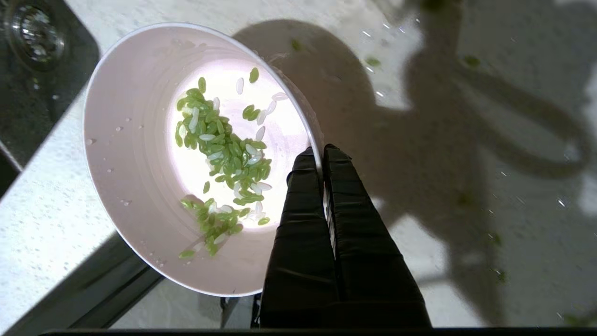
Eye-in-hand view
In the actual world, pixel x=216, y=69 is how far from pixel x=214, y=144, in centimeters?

4.0 centimetres

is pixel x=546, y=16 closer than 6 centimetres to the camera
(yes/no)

No

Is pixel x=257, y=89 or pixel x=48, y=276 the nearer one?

Pixel x=257, y=89

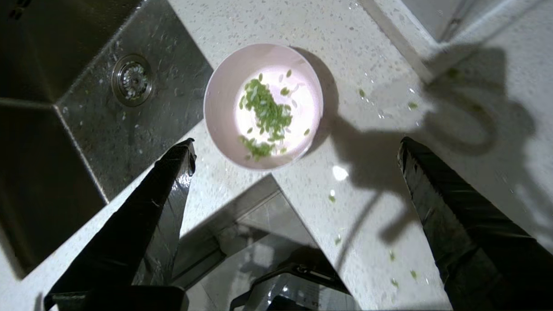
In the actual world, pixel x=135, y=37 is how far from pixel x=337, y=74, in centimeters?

52.4 centimetres

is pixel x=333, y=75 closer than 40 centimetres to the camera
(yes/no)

Yes

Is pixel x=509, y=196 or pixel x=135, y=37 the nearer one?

Pixel x=509, y=196

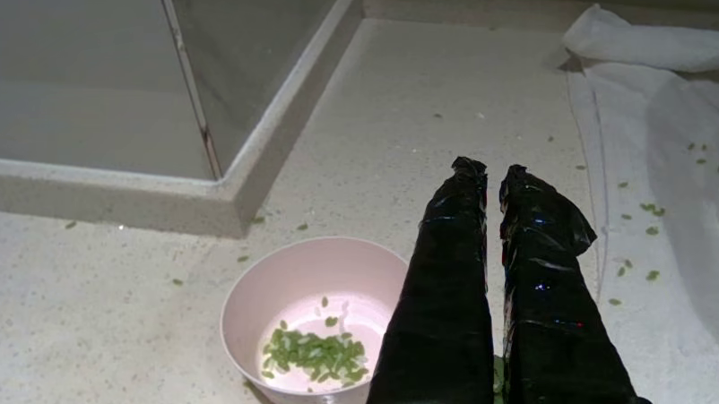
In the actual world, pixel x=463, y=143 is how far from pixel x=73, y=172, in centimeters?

31.8 centimetres

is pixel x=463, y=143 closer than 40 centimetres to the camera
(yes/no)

No

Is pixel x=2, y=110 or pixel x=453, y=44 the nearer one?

Pixel x=2, y=110

